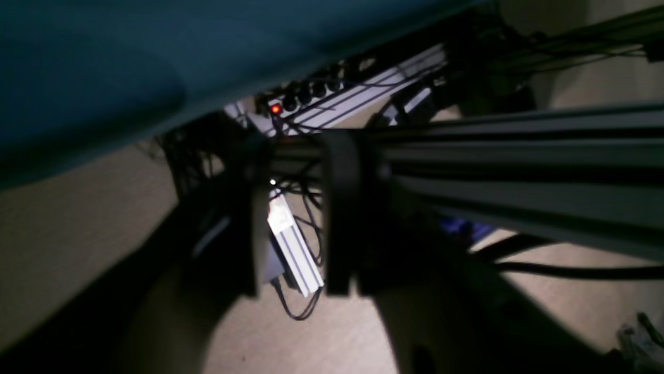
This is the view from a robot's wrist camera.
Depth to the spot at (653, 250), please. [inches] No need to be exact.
Maybe 7 in.
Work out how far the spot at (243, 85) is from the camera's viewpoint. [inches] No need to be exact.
Approximately 7 in.
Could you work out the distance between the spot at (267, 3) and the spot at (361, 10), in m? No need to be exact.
About 0.04 m, straight-line.
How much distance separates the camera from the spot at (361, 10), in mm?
I'd estimate 178 mm.
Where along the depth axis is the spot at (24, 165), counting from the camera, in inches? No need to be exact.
It's about 5 in away.
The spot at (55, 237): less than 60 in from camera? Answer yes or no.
Yes.
